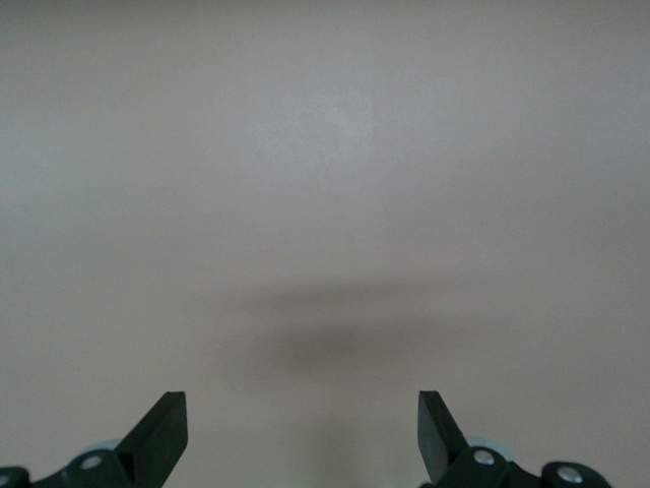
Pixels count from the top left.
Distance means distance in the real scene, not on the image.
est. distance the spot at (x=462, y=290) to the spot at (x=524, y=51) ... 35.3 cm.
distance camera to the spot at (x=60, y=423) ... 66.5 cm.
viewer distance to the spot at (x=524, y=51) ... 55.0 cm.
